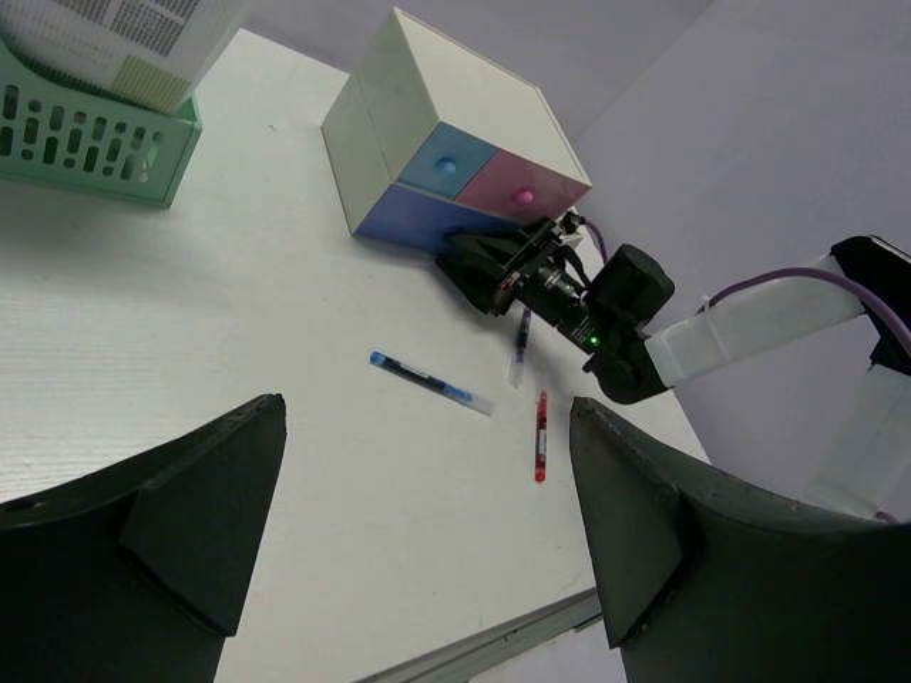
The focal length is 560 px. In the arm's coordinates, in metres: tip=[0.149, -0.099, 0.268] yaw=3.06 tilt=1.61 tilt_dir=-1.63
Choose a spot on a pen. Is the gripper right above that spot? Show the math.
Pen: pixel (424, 380)
Spot straight below the gripper: (146, 627)
Error right in the picture: about 0.169 m
Error up in the picture: about 0.245 m
Picture right, in the arm's axes = (cos(yaw), sin(yaw)) = (cos(3.06), sin(3.06)) = (-0.997, 0.082)
Picture up, in the arm's axes = (-sin(yaw), cos(yaw)) = (-0.082, -0.997)
Move = error right * picture right + error up * picture up = 0.169 * (-0.997, 0.082) + 0.245 * (-0.082, -0.997) = (-0.189, -0.230) m
Target = tip + move = (0.149, -0.099) + (-0.189, -0.230) = (-0.040, -0.329) m
Distance to move = sqrt((-0.189)^2 + (-0.230)^2) = 0.298 m
Lined up (within 0.02 m)? 0.298 >= 0.02, so no
